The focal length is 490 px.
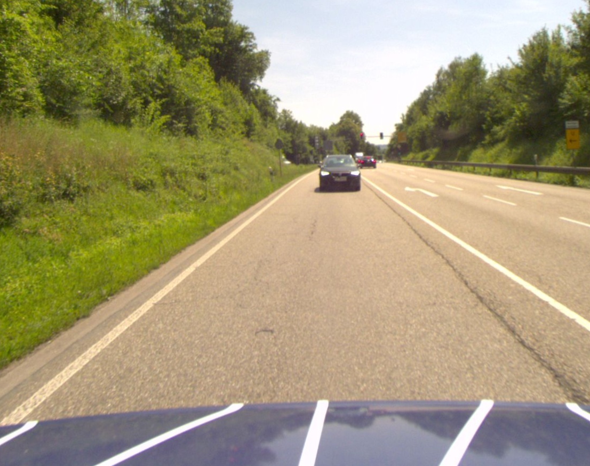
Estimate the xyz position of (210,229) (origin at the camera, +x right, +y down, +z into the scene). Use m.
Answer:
(-1.79, -0.15, 10.91)

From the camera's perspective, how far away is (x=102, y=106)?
51.6 ft

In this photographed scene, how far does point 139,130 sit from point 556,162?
21398 mm

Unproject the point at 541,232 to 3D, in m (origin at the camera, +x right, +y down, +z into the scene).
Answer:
(4.95, -0.04, 9.50)

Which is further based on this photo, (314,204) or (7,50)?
(314,204)

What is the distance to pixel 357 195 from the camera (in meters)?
18.8

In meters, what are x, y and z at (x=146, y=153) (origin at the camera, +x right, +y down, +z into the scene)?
(-4.45, -2.47, 14.85)

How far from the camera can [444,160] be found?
53720 millimetres

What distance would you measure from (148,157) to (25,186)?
6.09 metres

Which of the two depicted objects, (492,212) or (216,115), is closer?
(492,212)

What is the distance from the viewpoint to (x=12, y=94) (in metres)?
10.1

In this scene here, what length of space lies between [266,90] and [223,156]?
47078mm

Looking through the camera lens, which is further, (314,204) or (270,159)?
(270,159)

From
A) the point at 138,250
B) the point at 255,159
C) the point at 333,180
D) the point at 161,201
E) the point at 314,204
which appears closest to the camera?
the point at 138,250

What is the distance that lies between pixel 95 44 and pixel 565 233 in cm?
1572

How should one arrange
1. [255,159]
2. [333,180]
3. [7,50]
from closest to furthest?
1. [7,50]
2. [333,180]
3. [255,159]

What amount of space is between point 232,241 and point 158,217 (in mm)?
3202

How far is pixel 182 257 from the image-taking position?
832cm

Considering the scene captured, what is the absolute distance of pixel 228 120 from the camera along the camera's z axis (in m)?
30.5

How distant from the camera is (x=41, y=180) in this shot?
29.9 feet

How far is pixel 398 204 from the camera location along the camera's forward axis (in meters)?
15.1

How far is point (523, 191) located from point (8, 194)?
17054 mm

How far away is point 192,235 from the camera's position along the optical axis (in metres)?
10.3
